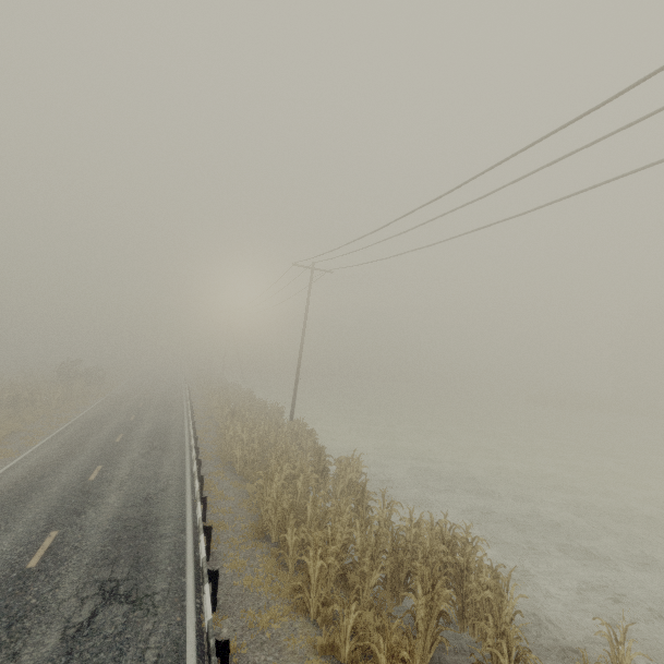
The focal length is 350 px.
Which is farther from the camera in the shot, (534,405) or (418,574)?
(534,405)

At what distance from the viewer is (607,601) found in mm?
9738

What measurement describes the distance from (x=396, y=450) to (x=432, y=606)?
16.8m

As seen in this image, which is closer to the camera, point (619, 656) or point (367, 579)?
point (619, 656)

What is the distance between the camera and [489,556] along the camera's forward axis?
11506 mm

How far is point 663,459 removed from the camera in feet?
90.2

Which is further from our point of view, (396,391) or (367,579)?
(396,391)

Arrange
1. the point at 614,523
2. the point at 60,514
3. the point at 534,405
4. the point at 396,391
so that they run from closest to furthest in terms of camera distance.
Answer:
the point at 60,514 < the point at 614,523 < the point at 534,405 < the point at 396,391

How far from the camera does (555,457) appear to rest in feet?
83.9

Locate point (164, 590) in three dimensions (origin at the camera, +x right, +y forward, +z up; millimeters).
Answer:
(-3918, 8169, -6038)

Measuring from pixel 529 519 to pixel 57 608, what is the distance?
51.3 feet

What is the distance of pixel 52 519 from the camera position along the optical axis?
35.2 ft

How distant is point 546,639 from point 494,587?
2.46m

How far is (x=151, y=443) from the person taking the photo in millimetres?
19507

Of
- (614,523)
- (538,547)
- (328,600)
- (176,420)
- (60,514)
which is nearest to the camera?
(328,600)

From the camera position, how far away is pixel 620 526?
47.8 ft
